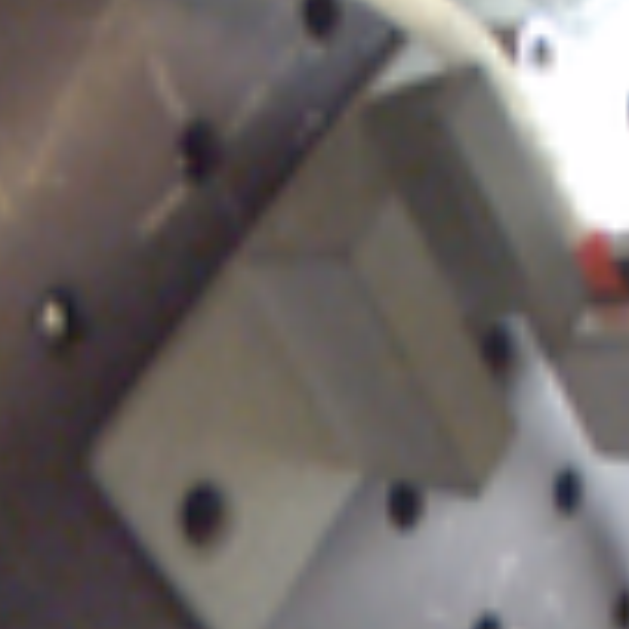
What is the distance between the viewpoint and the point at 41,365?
0.375 feet

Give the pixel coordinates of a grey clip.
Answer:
(319, 393)

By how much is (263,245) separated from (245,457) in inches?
0.81

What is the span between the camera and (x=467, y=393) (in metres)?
0.113

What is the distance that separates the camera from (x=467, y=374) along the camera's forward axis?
11.3cm

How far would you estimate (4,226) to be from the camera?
0.112m

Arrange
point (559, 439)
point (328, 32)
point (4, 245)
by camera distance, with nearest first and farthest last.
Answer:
point (4, 245), point (328, 32), point (559, 439)

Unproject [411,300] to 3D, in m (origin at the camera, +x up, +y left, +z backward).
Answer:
(0.001, -0.011, -0.108)

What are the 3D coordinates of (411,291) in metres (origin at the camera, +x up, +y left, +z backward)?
(0.002, -0.011, -0.108)

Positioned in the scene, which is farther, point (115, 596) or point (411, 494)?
point (411, 494)

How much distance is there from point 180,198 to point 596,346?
5.5 centimetres

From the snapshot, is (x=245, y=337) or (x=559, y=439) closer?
(x=245, y=337)

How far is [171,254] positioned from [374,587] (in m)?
0.048

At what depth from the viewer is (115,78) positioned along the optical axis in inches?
4.69

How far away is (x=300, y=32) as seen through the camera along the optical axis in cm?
13.3

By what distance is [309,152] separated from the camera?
5.23 inches

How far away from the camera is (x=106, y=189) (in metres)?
0.119
